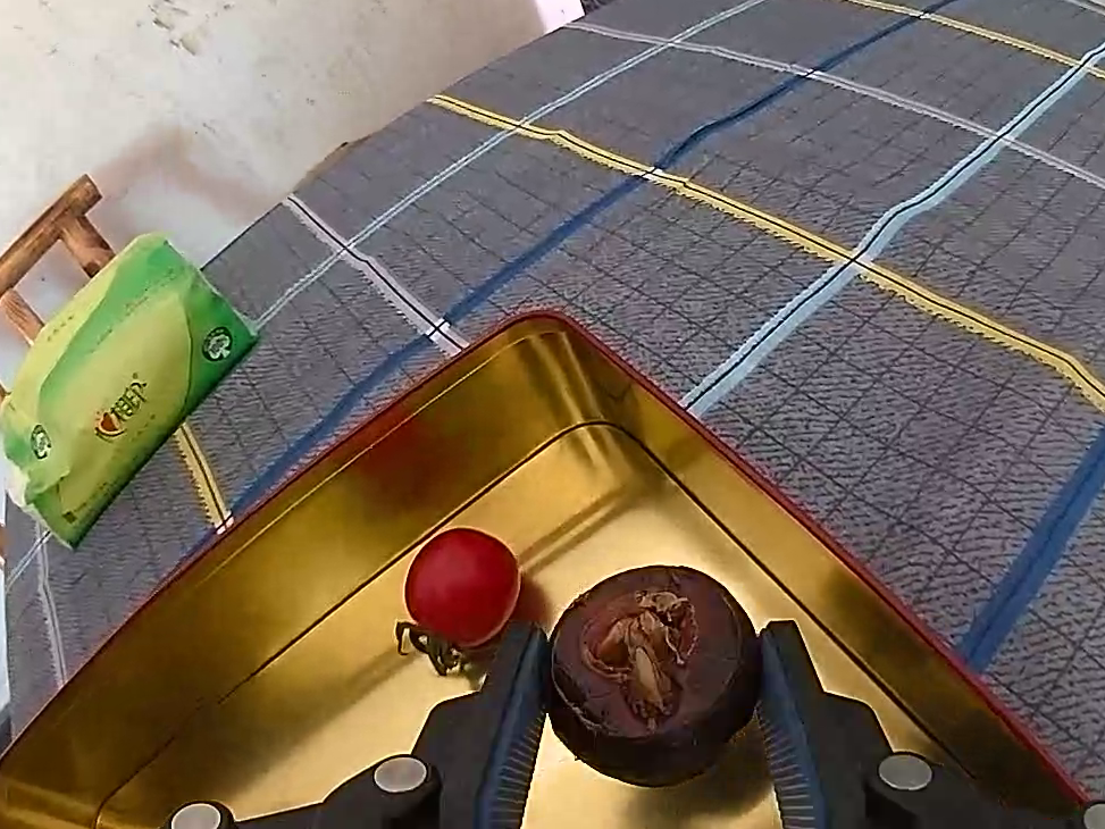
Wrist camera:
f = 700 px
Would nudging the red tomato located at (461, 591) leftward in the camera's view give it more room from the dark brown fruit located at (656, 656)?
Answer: yes
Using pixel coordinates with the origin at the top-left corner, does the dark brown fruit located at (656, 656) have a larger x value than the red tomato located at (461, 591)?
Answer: yes
